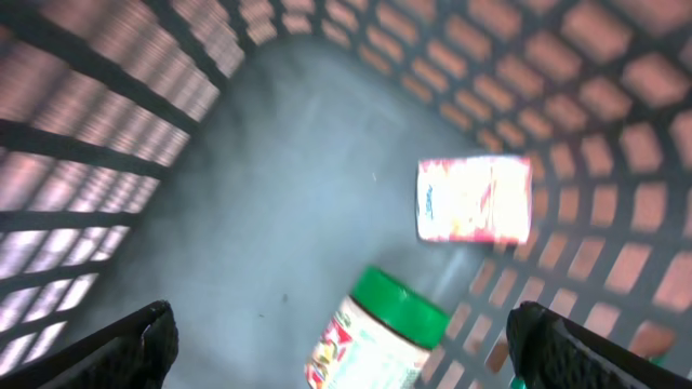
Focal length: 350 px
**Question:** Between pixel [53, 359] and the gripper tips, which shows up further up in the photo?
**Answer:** the gripper tips

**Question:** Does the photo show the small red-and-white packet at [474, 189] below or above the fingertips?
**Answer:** above

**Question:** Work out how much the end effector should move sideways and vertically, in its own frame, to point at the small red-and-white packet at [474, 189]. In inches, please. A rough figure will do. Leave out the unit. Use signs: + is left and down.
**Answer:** -3, 1

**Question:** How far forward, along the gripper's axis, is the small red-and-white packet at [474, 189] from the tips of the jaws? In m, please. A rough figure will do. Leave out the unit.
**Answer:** 0.14

